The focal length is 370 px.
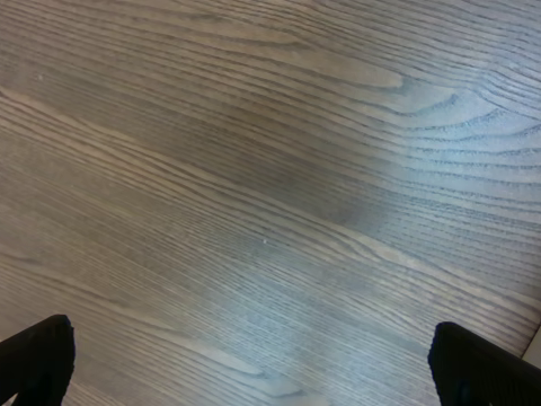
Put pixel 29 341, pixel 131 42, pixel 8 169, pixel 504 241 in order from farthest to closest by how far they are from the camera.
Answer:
pixel 8 169, pixel 131 42, pixel 504 241, pixel 29 341

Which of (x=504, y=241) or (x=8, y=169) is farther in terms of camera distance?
(x=8, y=169)

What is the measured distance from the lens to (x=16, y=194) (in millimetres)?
365

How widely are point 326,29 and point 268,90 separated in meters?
0.061

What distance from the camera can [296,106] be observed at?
0.290 m

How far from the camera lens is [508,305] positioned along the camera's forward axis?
0.289 m

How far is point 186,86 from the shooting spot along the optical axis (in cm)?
30.5

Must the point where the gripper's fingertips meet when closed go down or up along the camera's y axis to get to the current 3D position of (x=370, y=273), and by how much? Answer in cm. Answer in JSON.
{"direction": "down", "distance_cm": 2.4}

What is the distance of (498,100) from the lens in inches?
10.29

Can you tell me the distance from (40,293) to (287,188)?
0.300 meters

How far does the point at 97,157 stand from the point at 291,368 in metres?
0.268

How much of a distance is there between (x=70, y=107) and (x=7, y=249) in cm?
18.0

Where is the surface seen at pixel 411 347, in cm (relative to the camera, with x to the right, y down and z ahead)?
(11.9, 12.2, 31.2)

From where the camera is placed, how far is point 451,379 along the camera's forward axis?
0.088 meters

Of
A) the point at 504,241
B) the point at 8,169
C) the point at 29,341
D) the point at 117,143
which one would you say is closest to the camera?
the point at 29,341

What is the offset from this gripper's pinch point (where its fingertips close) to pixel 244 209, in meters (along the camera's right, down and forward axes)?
(-0.018, -0.029, 0.222)

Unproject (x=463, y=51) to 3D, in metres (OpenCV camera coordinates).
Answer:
(0.134, -0.105, 0.259)

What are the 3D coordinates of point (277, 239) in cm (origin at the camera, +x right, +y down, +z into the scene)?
(0.6, 3.2, 31.6)

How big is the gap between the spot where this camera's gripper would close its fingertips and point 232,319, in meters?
0.261

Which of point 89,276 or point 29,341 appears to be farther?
point 89,276

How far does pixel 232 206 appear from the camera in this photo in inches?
12.54

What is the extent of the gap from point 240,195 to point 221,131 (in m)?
0.057

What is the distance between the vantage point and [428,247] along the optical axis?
29.2 centimetres

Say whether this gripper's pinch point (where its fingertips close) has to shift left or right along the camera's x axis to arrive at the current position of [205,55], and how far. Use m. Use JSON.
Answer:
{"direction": "left", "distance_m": 0.048}

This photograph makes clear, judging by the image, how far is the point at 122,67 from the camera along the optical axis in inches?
12.31

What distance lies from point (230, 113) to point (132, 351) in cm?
26.6

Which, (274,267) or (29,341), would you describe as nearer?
(29,341)
